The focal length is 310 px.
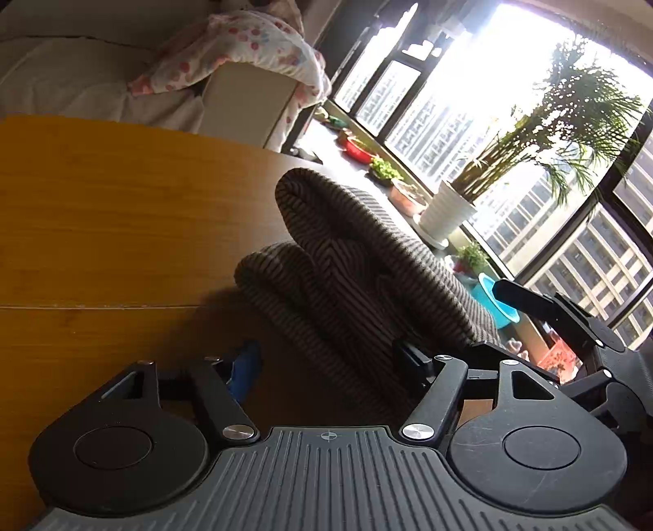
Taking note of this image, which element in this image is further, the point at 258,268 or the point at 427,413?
the point at 258,268

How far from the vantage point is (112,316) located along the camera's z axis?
0.14 metres

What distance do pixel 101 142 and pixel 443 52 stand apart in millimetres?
3099

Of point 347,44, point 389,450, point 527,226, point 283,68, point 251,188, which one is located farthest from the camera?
point 527,226

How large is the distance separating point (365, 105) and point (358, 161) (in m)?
1.09

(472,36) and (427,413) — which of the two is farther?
(472,36)

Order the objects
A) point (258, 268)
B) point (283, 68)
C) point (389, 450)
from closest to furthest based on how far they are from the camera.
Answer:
point (389, 450) → point (258, 268) → point (283, 68)

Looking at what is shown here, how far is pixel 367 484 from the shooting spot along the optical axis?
0.05 meters

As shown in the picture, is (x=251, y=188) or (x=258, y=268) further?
(x=251, y=188)

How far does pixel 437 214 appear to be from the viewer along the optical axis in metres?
1.93

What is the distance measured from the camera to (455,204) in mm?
1816

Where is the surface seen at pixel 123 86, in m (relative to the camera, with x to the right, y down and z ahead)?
(-0.497, -0.451, 0.520)

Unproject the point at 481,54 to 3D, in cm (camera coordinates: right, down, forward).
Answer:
(123.1, -172.9, 175.4)

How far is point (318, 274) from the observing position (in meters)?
0.16

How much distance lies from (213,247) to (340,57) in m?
1.34

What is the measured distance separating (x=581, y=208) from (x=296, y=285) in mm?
2137

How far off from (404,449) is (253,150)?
40.2 cm

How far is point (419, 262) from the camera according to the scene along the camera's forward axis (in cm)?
15.3

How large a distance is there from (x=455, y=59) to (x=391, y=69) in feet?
2.87

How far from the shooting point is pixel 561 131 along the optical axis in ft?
4.44

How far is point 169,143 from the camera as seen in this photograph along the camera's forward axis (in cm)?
29.0

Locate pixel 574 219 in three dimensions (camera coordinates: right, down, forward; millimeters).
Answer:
(1608, -338, 1493)

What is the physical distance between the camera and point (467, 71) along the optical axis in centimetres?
208.8
